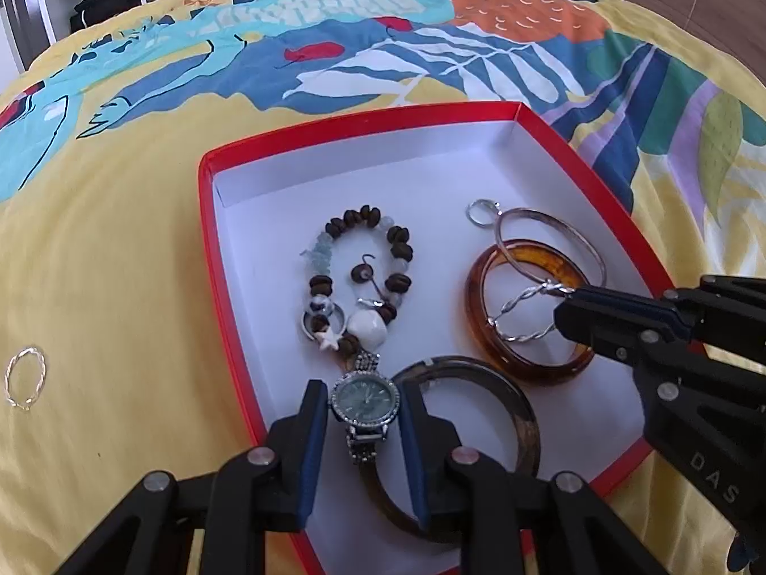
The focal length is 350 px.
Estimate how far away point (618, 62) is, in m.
0.26
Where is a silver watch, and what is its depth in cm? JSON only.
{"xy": [362, 397], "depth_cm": 11.0}
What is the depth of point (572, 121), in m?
0.24
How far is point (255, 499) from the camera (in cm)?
6.6
